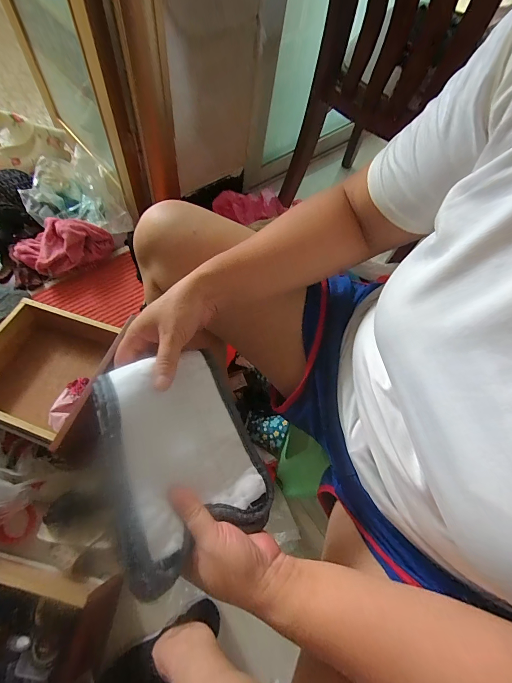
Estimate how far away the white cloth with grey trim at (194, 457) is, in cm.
29.6
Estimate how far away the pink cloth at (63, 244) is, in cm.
90.2
